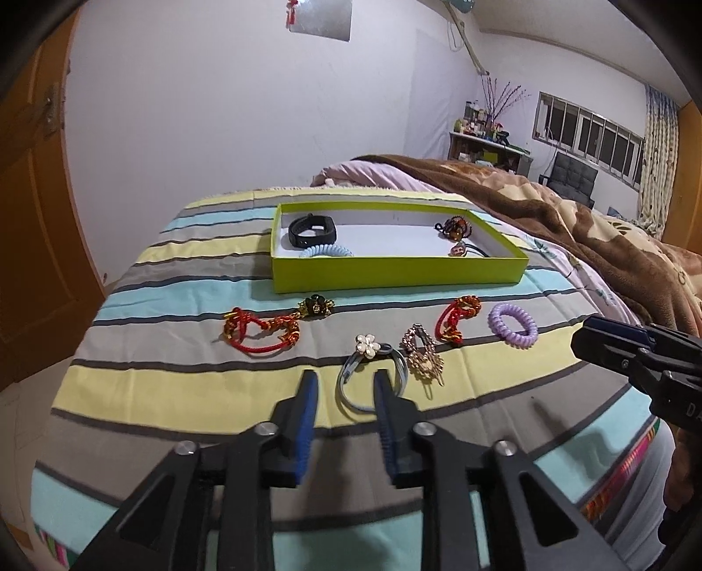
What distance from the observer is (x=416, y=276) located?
0.242 metres

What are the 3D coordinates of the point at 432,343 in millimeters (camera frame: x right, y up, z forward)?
(63, -27, 194)

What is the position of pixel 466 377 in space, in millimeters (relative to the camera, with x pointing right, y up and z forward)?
(83, -49, 171)

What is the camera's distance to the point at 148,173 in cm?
83.5

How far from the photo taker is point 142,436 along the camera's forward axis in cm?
11.3

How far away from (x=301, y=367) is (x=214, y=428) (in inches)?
2.71

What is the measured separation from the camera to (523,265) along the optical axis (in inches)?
10.25

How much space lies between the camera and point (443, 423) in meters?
0.144

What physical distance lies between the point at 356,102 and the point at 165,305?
5.415 feet

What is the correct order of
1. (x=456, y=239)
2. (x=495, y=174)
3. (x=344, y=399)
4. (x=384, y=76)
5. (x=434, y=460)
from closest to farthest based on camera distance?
1. (x=434, y=460)
2. (x=344, y=399)
3. (x=456, y=239)
4. (x=495, y=174)
5. (x=384, y=76)

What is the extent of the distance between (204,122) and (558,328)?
1374 mm

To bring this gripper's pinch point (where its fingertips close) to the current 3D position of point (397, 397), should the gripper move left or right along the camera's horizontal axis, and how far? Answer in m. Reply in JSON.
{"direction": "right", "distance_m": 0.019}

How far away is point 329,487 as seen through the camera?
0.368 feet

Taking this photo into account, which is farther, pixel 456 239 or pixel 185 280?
pixel 456 239

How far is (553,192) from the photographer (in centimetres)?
92.5

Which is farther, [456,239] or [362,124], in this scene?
[362,124]

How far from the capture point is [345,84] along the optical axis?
3.822 feet

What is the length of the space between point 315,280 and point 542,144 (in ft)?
9.254

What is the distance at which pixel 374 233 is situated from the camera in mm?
334

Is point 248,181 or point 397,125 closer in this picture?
point 248,181

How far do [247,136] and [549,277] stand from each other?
1.326m

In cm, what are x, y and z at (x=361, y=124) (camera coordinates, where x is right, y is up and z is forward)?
(8.2, 113.3, 140.5)

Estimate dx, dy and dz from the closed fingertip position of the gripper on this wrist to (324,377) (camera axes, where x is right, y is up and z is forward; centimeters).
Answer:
(-1.5, -1.0, 3.7)

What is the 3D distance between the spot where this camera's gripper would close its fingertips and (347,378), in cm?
3.8

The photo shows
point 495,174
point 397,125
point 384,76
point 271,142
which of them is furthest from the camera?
point 397,125

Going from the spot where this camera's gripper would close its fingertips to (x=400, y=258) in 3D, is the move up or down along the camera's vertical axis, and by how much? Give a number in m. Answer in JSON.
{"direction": "up", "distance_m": 0.076}

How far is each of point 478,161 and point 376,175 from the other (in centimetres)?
199.8
